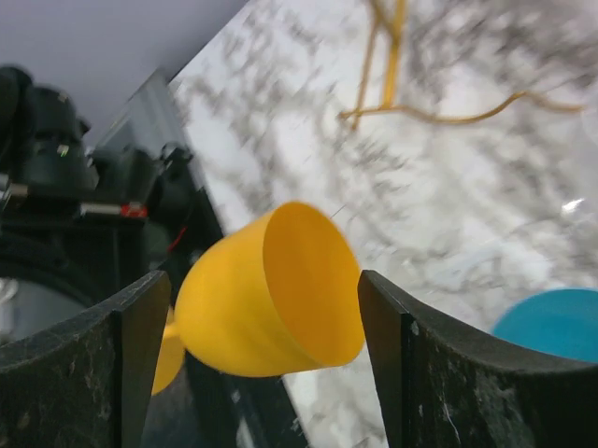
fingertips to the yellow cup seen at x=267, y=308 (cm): 2.3
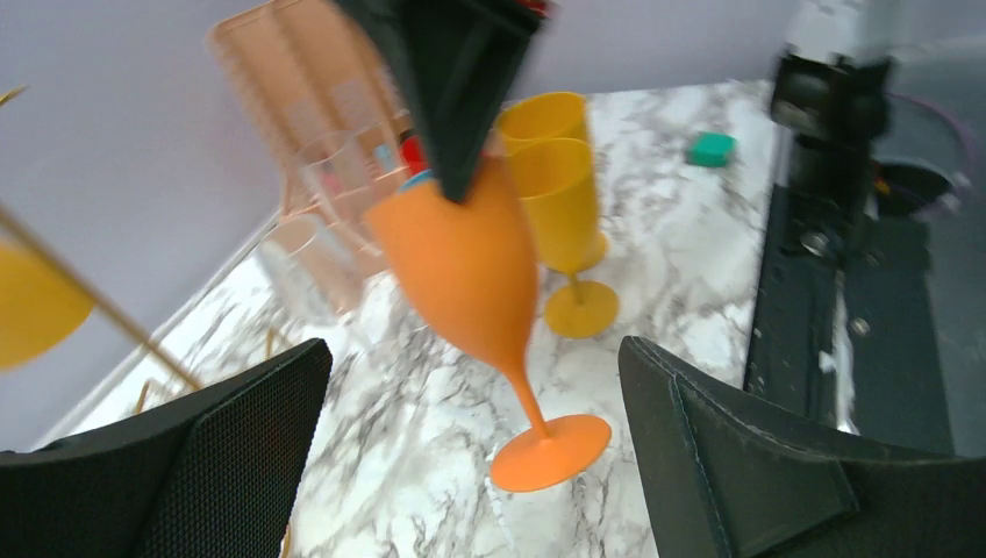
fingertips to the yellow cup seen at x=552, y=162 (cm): 30.9
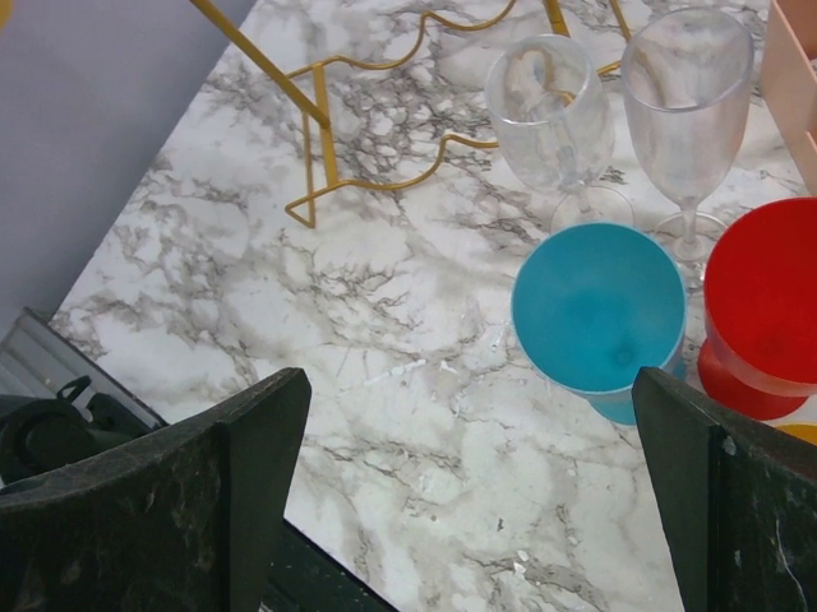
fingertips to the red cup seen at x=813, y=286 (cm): 18.0
